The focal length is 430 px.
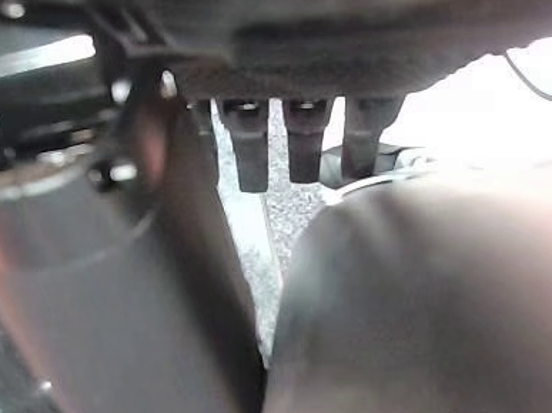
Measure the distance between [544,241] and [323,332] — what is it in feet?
0.131

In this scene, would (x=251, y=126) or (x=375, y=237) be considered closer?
(x=375, y=237)

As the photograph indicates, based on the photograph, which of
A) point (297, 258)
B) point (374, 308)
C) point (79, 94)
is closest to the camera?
point (79, 94)

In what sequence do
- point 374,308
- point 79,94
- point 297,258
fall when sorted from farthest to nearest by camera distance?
1. point 297,258
2. point 374,308
3. point 79,94

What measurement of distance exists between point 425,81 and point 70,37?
0.054 meters

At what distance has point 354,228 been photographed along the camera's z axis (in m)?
0.094

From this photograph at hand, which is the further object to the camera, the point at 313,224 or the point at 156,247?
the point at 313,224

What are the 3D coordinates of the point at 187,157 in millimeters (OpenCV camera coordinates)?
(-14, -8, 66)

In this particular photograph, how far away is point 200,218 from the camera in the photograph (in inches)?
2.68

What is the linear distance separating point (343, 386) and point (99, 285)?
1.54 inches

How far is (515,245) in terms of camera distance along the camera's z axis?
0.073 metres

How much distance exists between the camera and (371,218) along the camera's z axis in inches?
3.72

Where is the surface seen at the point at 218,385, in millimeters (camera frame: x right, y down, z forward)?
(-11, 33, 77)

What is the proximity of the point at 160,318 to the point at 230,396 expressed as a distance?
0.082ft

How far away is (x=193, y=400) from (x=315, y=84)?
6.0 cm

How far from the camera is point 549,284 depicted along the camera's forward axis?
6.4 cm

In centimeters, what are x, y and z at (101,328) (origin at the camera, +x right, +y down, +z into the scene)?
(-2.6, 1.8, 6.3)

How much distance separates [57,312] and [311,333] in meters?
0.042

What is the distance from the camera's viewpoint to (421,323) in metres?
0.066

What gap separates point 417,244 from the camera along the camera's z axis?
0.267ft

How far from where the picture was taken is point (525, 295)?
63 millimetres

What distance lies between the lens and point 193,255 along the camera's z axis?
6.6cm

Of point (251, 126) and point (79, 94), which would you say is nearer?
point (79, 94)
